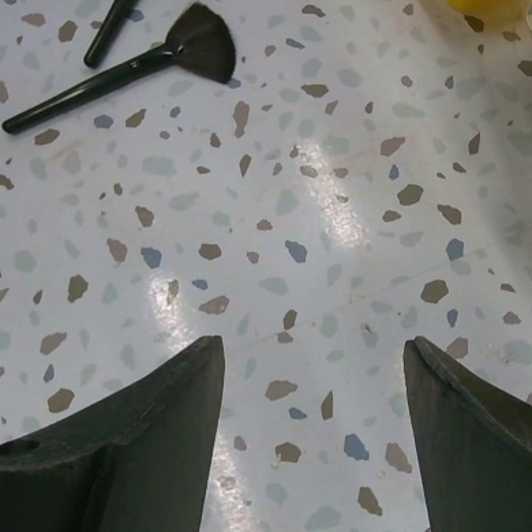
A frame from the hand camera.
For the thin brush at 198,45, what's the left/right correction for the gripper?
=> 0.090 meters left.
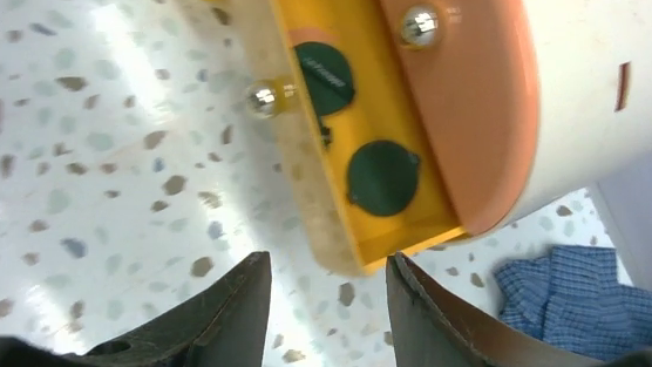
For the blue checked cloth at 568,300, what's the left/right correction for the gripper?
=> 0.246 meters right.
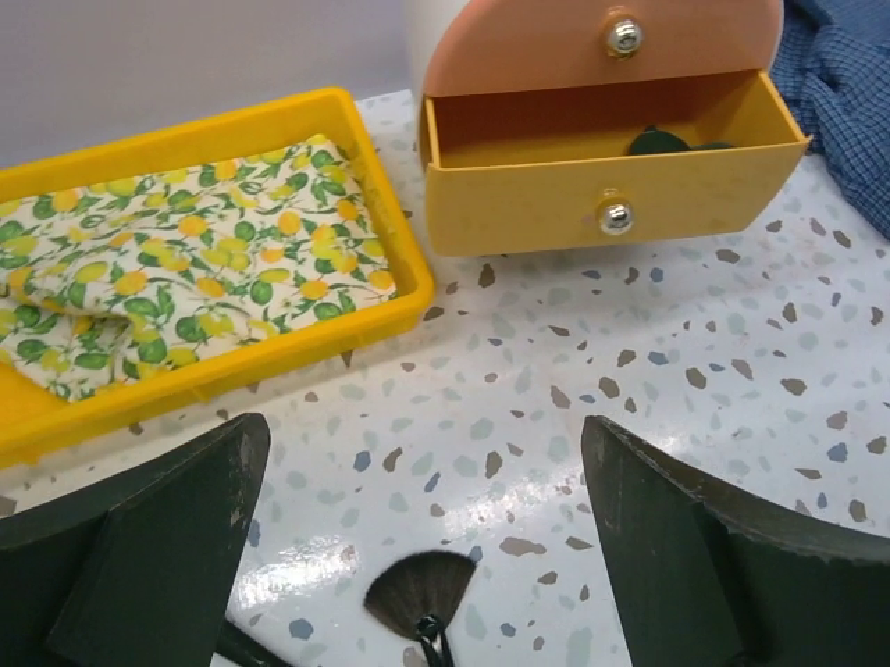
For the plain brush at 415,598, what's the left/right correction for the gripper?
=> 0.016 meters left.
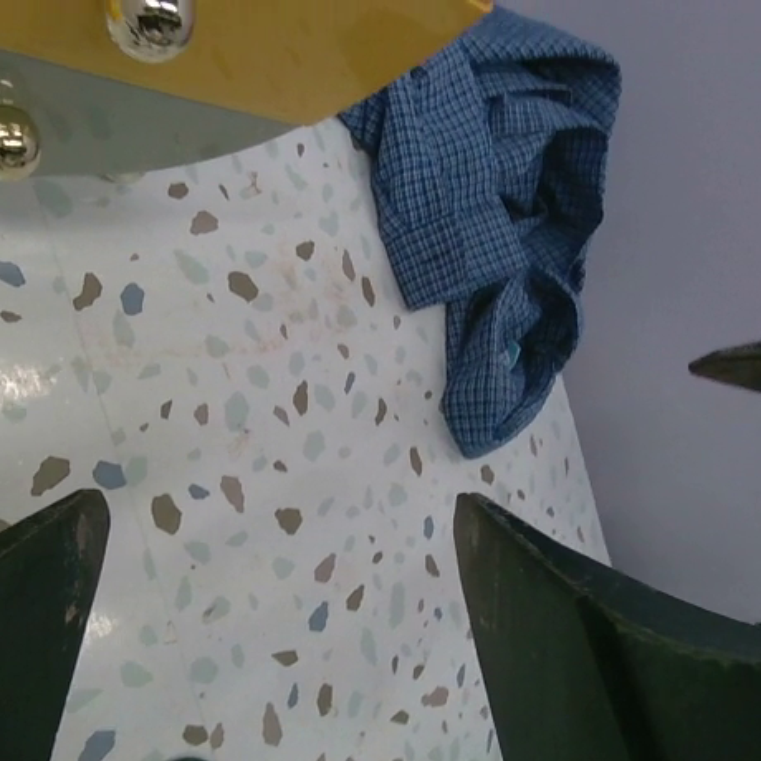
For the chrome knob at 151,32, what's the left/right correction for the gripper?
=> 0.029 meters left.
